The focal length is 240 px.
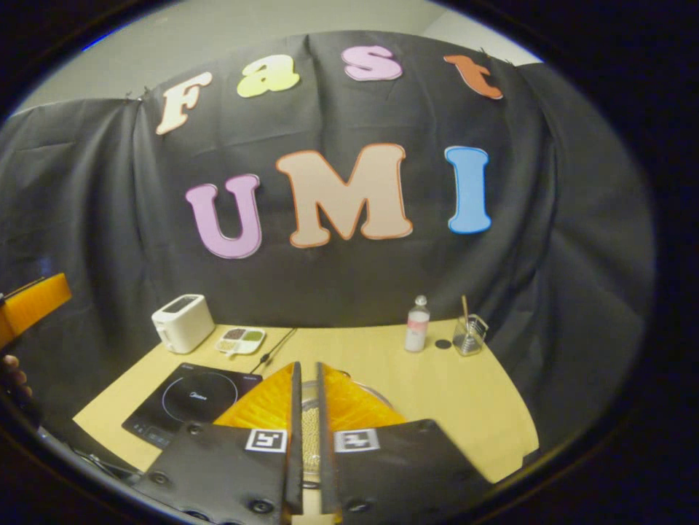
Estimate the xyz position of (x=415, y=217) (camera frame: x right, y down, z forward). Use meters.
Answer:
(0.205, -0.154, 0.686)

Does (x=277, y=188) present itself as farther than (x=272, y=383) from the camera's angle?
Yes

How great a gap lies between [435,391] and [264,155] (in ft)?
2.88

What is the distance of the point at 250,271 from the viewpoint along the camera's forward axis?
0.73 m

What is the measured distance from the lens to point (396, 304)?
77.8 centimetres

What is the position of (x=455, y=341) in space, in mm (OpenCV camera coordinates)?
(344, 273, 647)

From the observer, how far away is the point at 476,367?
532 mm

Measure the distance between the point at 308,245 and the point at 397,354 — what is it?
18.32 inches

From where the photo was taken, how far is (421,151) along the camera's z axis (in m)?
0.62

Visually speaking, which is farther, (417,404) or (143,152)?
(143,152)

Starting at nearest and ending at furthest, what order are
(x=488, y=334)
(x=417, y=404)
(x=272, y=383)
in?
(x=272, y=383) → (x=417, y=404) → (x=488, y=334)

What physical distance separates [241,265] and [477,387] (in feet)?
2.71

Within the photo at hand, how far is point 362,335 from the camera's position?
0.76 metres

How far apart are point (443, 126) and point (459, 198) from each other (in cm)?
27.3

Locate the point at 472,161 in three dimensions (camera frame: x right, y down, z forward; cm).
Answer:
(41.8, -36.8, 62.5)

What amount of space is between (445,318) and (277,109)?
3.247 feet

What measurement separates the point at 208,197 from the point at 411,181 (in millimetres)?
634

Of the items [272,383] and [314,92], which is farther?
[314,92]

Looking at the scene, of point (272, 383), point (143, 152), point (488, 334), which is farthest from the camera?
point (488, 334)

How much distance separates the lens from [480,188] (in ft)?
2.14

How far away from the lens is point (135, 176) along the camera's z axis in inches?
22.19

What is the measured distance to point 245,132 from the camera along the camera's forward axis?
1.907 ft

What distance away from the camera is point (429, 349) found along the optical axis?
65.3cm
